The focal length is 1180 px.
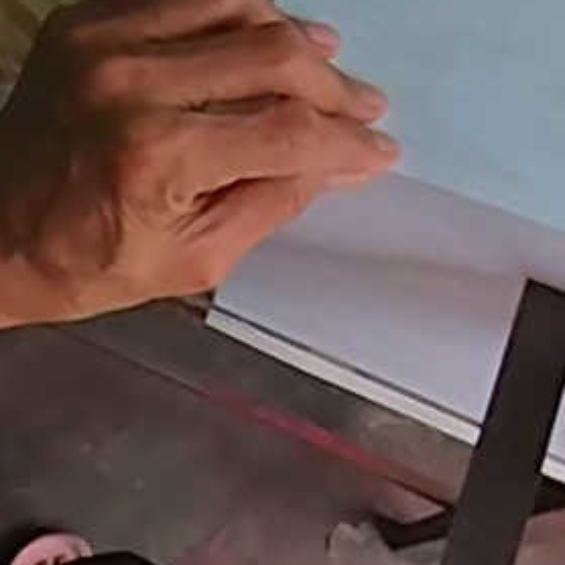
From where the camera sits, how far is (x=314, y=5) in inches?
15.17

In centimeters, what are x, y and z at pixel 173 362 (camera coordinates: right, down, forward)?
(-13.4, 9.8, 145.7)

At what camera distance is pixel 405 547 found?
4.707ft

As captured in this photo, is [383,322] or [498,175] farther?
[383,322]

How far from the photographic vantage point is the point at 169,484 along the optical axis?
1.47 meters

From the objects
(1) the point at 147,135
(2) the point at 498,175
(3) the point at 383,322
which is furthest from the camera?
(3) the point at 383,322

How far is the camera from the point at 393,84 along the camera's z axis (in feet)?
1.25

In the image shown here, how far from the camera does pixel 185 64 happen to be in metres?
0.33

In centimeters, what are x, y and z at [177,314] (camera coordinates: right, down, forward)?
(-12.8, 3.8, 144.3)

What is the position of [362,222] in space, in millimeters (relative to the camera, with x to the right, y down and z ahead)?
(46, -35, 696)

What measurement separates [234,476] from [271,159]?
116.9 cm

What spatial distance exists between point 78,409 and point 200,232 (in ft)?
3.74

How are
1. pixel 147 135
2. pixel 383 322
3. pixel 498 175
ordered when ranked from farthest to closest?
pixel 383 322
pixel 498 175
pixel 147 135

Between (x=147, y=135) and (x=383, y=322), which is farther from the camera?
(x=383, y=322)

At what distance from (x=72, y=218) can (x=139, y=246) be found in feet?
0.07

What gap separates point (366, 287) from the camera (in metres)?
0.70

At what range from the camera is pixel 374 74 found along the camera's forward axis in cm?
38.0

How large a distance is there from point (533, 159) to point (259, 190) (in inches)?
3.50

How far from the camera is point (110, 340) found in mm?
1440

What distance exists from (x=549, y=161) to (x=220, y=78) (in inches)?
4.56

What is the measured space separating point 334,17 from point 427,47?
0.104 feet

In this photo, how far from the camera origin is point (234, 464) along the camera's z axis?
1468 mm
